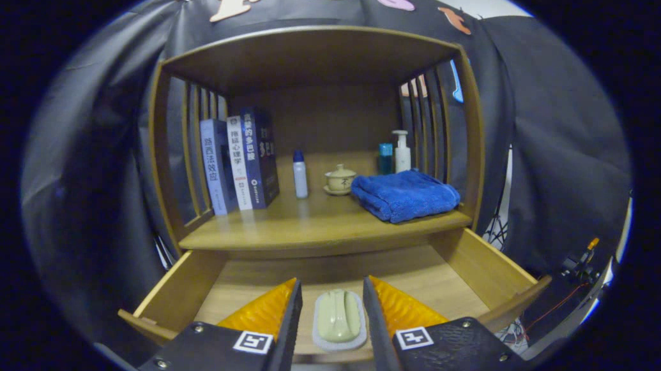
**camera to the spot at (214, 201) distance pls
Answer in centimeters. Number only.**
43.0

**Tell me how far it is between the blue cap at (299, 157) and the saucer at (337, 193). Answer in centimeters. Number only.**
14.3

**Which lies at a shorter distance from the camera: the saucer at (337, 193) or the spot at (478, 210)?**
spot at (478, 210)

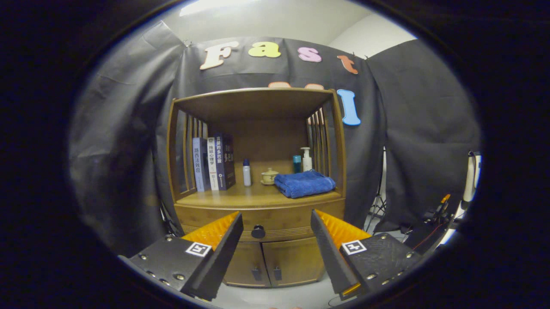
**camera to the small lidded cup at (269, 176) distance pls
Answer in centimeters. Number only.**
60.5

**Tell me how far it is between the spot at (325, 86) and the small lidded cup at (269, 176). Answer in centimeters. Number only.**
78.9

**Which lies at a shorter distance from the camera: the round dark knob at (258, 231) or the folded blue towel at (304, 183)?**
round dark knob

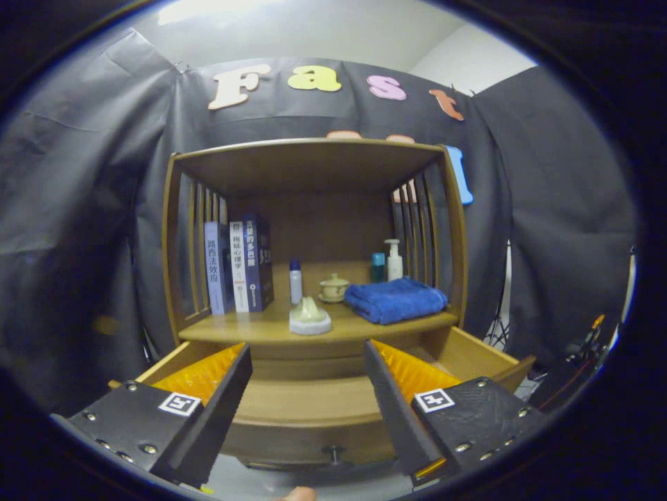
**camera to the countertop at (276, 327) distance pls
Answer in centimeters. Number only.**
39.6

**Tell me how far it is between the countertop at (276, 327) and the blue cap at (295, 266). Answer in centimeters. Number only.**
22.9

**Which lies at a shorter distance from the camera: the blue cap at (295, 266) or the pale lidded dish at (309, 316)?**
pale lidded dish

